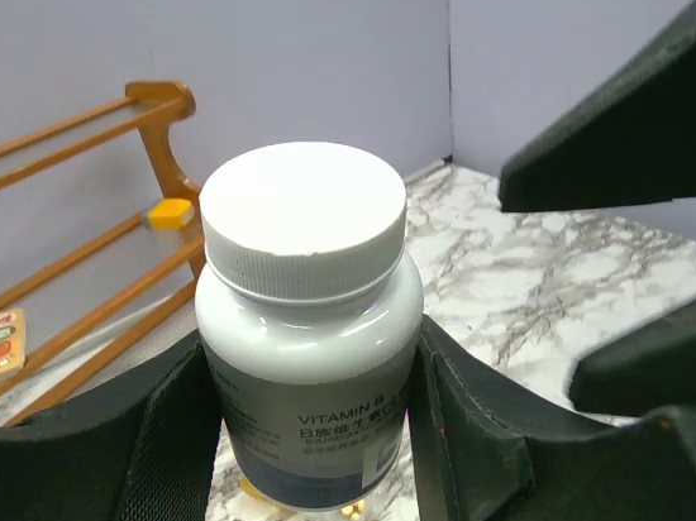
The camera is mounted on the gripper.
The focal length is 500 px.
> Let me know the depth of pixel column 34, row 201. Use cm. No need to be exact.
58
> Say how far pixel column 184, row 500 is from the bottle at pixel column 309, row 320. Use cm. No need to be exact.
4
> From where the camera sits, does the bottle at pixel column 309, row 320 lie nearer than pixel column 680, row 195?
Yes
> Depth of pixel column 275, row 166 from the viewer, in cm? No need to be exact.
10
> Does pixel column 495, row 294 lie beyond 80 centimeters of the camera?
No
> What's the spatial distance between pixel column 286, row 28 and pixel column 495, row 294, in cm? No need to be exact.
47
